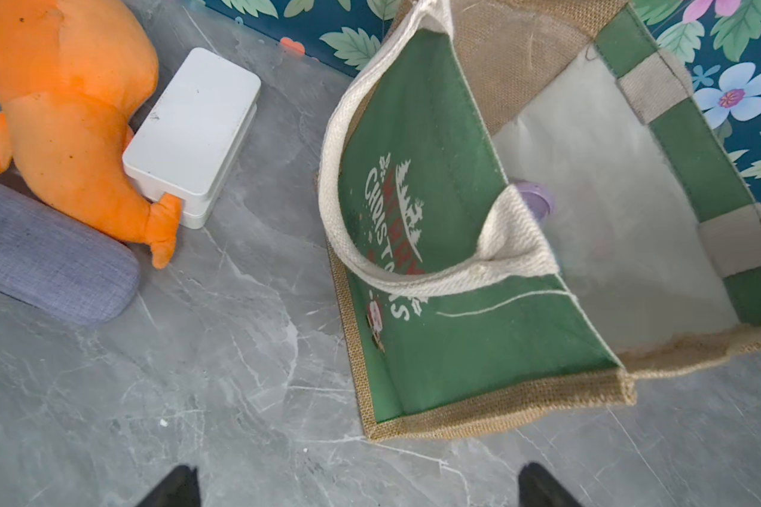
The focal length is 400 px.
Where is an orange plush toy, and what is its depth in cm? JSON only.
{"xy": [52, 43], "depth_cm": 28.0}
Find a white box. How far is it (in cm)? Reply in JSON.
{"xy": [180, 155], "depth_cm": 32.0}
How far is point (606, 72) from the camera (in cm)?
31.7
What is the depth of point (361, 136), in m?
0.31
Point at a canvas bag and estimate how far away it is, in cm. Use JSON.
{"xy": [507, 320], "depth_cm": 19.5}
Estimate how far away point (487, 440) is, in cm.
38.1
